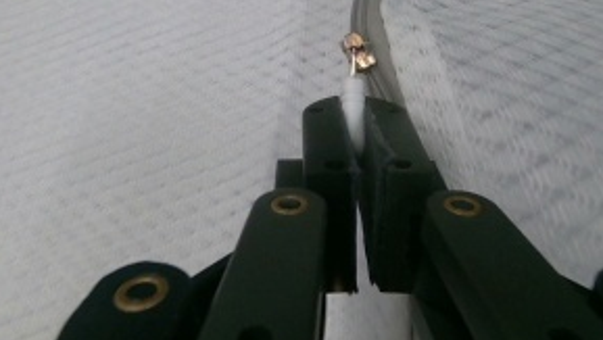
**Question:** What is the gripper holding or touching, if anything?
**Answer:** A white pull tab

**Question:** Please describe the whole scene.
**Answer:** A black two-fingered gripper reaches in from the bottom of the photo, with its fingertips around a white tab. The tab is joined to a small shiny brass-coloured piece on a grey strip that looks like a zip. White, textured, mesh-like fabric fills the background.

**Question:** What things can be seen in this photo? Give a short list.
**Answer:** Black gripper, white pull tab, brass-coloured slider, grey strip, white textured fabric

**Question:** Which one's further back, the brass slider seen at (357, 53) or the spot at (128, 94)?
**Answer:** the spot at (128, 94)

